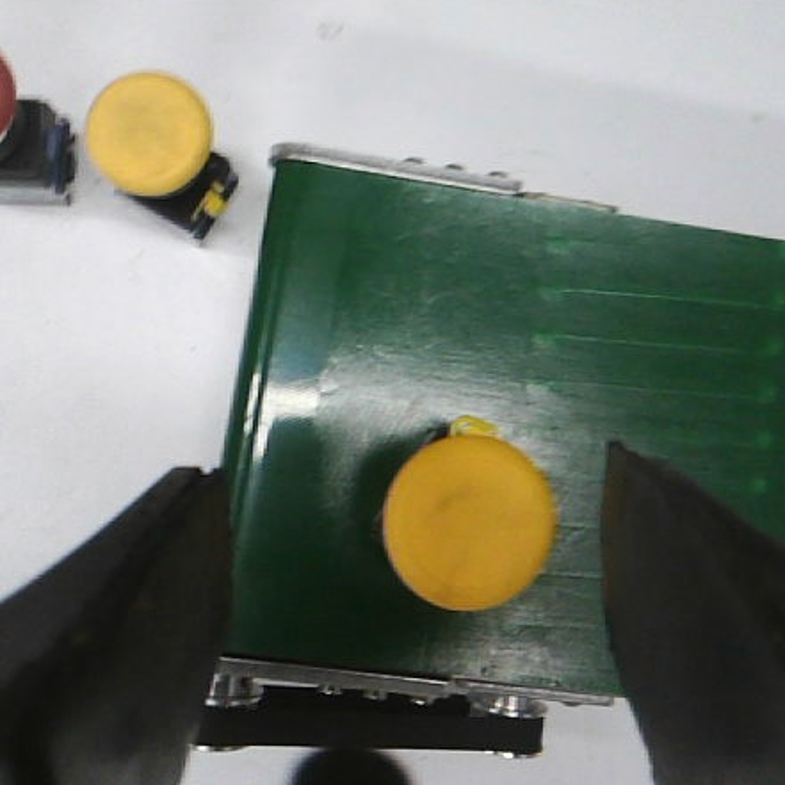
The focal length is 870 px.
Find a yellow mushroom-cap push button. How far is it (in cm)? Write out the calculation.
Position in the image: (150, 121)
Edge pixels: (133, 196), (197, 93)
Size in pixels = sqrt((197 - 133)^2 + (196 - 93)^2) = 121 px
Physical size: about 3.7 cm
Distance from the camera = focal length * physical size / size in pixels = 870 * 3.7 / 121 = 26.6 cm
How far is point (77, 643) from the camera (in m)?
0.074
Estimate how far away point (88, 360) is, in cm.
33.0
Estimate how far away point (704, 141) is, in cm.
36.1
